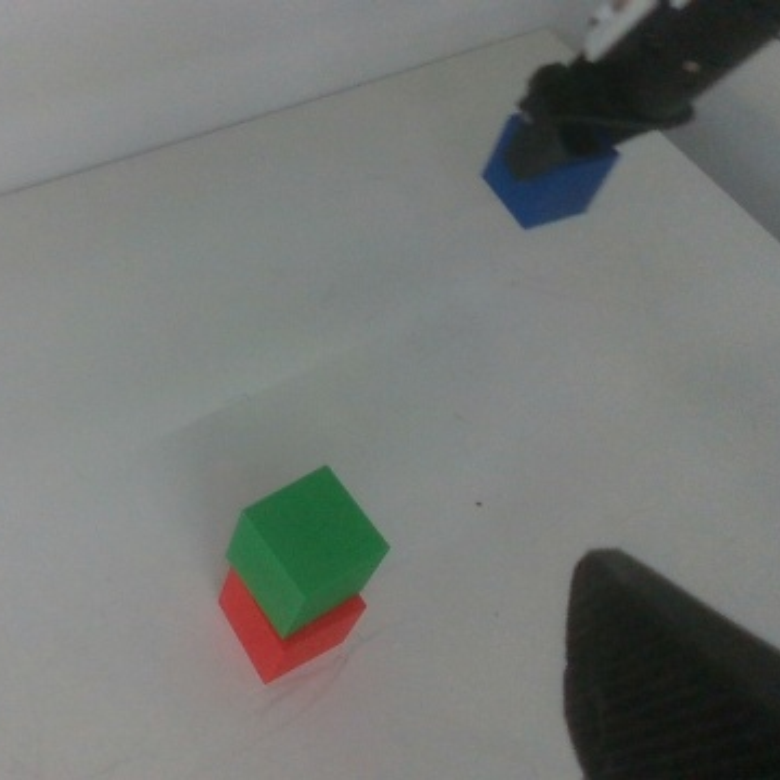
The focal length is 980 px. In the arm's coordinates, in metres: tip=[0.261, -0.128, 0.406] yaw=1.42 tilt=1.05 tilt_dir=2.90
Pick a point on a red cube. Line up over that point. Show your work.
Red cube: pixel (291, 629)
Spot straight below the gripper: below the picture
Offset right in the picture: about 0.057 m
Offset up in the picture: about 0.140 m
Picture right, in the arm's axes = (cos(yaw), sin(yaw)) = (cos(1.42), sin(1.42)) = (0.150, 0.989)
Picture up, in the arm's axes = (-sin(yaw), cos(yaw)) = (-0.989, 0.150)
Move = offset right * picture right + offset up * picture up = 0.057 * (0.150, 0.989) + 0.140 * (-0.989, 0.150) = (-0.130, 0.077) m
New position = tip + move = (0.261, -0.128) + (-0.130, 0.077) = (0.131, -0.051) m
Length of the move = sqrt((-0.130)^2 + 0.077^2) = 0.151 m
Lined up before moving (within 0.02 m)? 0.151 >= 0.02, so no
